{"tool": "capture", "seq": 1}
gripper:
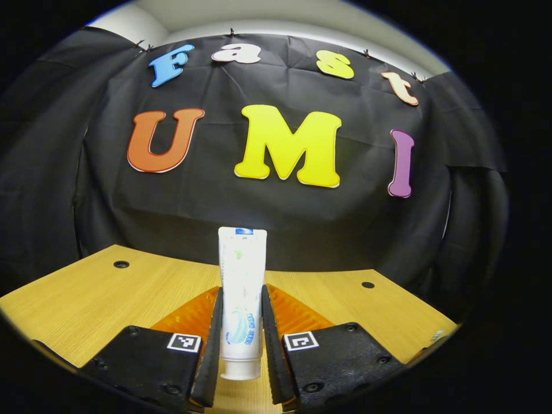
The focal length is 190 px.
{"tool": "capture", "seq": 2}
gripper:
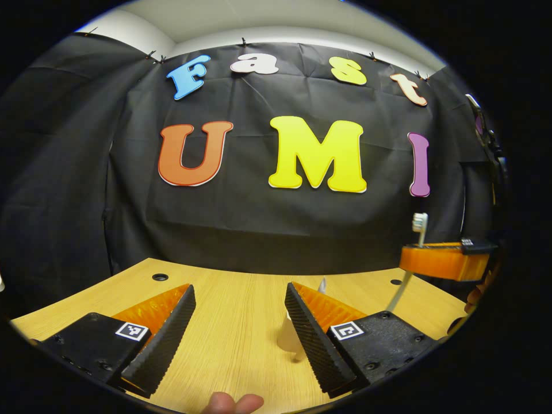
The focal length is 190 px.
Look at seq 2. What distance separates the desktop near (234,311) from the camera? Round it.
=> 13 in.
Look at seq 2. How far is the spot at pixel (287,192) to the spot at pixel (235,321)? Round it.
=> 18 in.
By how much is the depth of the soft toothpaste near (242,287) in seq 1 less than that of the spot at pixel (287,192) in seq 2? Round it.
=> 19 in.
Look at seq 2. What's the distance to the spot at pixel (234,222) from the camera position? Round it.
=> 23 in.
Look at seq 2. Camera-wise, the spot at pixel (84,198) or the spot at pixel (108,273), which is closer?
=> The spot at pixel (84,198).
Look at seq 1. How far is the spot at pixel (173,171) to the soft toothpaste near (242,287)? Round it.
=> 21 in.
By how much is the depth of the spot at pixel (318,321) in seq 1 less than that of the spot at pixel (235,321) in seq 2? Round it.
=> 8 in.
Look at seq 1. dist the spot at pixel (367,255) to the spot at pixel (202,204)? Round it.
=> 26 in.
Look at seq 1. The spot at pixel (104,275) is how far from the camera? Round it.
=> 10 in.
